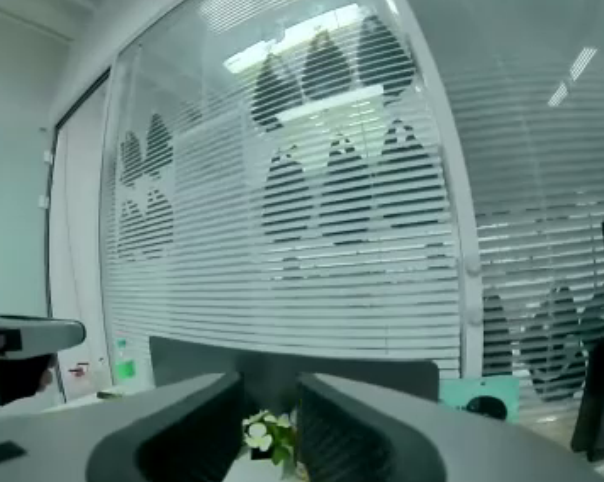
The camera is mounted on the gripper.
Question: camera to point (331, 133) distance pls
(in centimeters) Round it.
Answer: about 60 cm

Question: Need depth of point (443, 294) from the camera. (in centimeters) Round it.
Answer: about 47 cm

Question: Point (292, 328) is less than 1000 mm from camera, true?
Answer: yes

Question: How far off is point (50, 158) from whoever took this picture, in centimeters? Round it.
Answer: about 122 cm

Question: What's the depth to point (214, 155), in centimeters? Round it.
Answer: about 73 cm

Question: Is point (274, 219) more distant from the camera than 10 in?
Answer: yes

